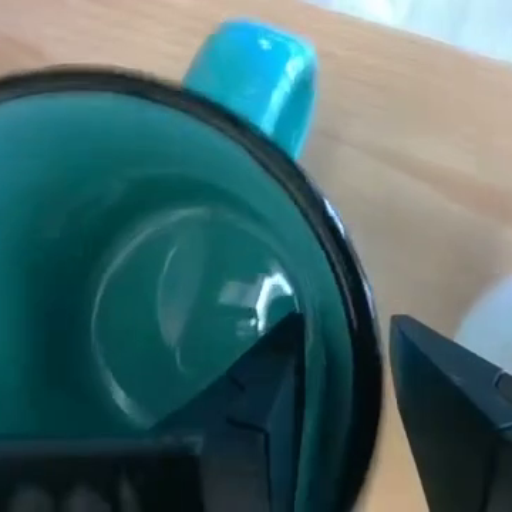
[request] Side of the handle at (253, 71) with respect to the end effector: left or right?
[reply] left
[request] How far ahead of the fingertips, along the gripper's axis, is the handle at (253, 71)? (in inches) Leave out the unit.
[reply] 1.0
